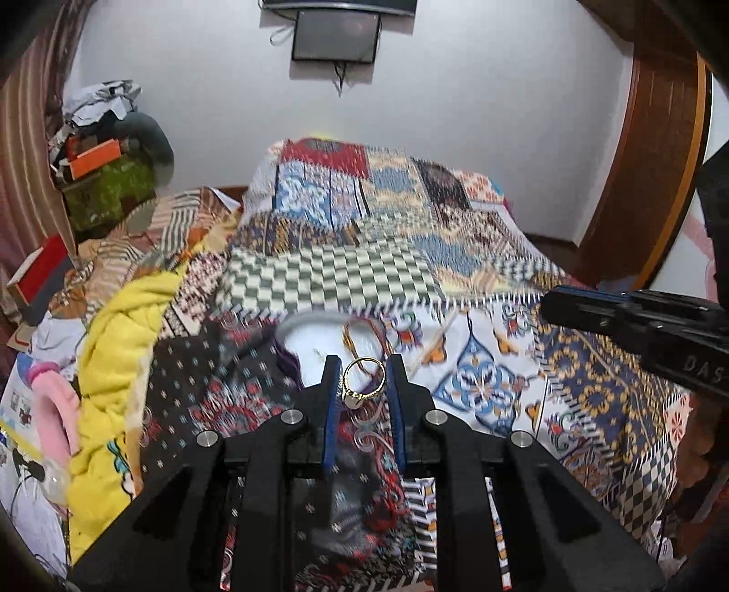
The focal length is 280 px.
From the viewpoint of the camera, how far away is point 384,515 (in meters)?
0.14

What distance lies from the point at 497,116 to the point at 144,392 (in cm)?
183.8

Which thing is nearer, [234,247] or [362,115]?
[234,247]

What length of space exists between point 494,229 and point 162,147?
5.238ft

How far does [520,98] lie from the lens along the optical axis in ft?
3.83

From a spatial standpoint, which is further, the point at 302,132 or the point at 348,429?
the point at 302,132

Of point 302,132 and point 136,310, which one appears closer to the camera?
point 136,310

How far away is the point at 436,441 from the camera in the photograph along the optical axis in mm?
70

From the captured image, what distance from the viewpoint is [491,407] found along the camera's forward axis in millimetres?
230

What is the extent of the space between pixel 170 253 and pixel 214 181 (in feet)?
3.06

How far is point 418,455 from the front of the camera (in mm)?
67

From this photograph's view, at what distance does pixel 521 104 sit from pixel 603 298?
5.813 ft

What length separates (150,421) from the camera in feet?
0.63

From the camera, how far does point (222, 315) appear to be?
26.0cm

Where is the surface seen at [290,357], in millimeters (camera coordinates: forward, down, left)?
(217, 52, 60)

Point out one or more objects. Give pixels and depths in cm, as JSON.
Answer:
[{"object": "patchwork quilt", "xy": [455, 254], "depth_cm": 41.8}]

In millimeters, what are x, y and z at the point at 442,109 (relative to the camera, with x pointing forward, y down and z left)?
(1238, -996, -417)

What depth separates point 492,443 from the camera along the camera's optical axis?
0.07m
